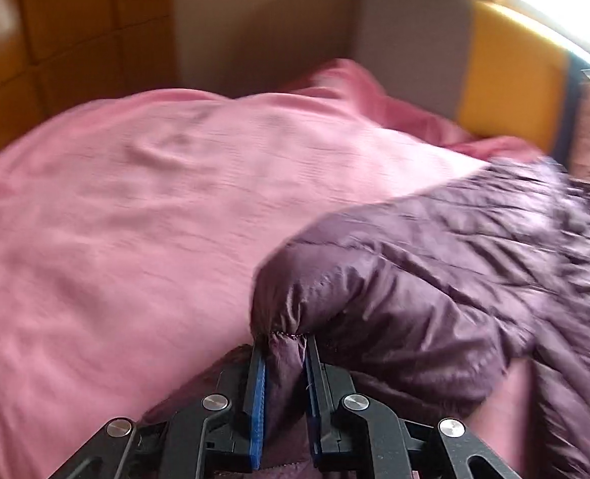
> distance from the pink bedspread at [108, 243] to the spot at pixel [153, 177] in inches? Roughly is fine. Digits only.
4
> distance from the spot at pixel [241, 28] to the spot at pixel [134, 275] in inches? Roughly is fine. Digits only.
51
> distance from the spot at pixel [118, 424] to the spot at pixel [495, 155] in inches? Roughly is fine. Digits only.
42
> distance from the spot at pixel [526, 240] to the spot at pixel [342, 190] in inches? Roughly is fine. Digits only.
8
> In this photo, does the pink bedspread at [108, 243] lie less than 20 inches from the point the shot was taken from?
yes
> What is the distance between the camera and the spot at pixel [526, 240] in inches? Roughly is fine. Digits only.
9
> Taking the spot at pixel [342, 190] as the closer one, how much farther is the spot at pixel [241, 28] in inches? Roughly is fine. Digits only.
31
